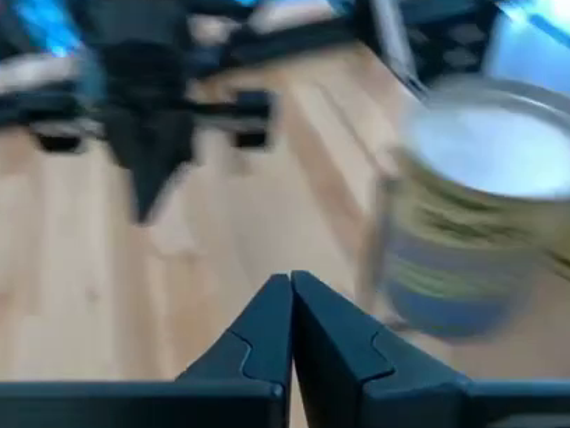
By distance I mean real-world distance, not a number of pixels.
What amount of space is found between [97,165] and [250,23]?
0.302 metres

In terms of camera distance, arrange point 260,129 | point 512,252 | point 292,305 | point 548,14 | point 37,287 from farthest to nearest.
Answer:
point 548,14 → point 37,287 → point 260,129 → point 512,252 → point 292,305

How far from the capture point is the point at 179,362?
0.367 metres

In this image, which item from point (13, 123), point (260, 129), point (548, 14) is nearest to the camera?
point (260, 129)

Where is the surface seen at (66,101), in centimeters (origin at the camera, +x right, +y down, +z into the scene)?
(-16.4, -8.4, 32.5)

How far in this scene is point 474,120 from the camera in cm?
17.6

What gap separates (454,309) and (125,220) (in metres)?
0.366

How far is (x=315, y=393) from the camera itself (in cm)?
8.2

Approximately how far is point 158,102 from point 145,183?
58 mm

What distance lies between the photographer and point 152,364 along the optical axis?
36.6 cm

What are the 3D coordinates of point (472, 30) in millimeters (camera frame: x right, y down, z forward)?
(288, -284, 722)

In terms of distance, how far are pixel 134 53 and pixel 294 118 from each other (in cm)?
30.8

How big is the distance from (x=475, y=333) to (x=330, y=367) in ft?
0.531

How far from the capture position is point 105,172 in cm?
52.1

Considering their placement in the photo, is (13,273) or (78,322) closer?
(78,322)

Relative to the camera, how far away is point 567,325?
14.94 inches

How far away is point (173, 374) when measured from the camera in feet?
1.183

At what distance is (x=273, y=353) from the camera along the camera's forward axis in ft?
0.217

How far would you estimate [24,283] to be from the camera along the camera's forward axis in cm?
42.3

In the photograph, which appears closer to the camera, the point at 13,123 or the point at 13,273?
the point at 13,273

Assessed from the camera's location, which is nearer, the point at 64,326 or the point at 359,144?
the point at 64,326

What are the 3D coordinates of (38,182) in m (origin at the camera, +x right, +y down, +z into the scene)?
(-0.295, -0.037, 0.515)

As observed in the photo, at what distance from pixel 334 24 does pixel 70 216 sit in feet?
1.543
